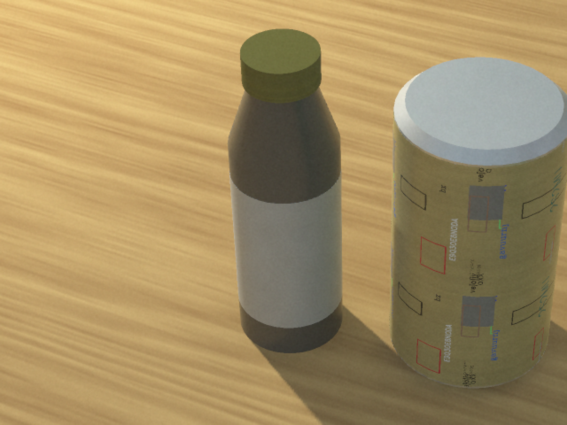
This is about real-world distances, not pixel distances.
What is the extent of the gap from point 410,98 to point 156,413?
0.17 metres

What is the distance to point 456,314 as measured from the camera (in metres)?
0.56

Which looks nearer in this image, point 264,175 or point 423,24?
point 264,175

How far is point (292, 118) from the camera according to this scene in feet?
1.77

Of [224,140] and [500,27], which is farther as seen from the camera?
[500,27]

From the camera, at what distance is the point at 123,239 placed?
66.8cm

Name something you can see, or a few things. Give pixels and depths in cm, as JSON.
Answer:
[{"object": "can", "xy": [476, 219], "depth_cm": 52.7}]

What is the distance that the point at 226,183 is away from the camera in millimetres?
697

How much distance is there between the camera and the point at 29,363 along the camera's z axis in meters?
0.61

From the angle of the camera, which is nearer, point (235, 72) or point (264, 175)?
point (264, 175)

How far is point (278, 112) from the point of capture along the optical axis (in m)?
0.54

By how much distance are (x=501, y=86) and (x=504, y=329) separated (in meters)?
0.10

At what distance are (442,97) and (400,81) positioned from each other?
0.728ft

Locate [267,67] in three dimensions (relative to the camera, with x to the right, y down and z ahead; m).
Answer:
(-0.006, -0.053, 0.529)

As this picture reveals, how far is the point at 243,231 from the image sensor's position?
22.68 inches

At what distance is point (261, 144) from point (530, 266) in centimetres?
11.1

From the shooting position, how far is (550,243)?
55.1 cm

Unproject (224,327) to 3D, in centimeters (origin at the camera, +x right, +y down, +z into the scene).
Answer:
(-2.5, 4.9, 62.2)
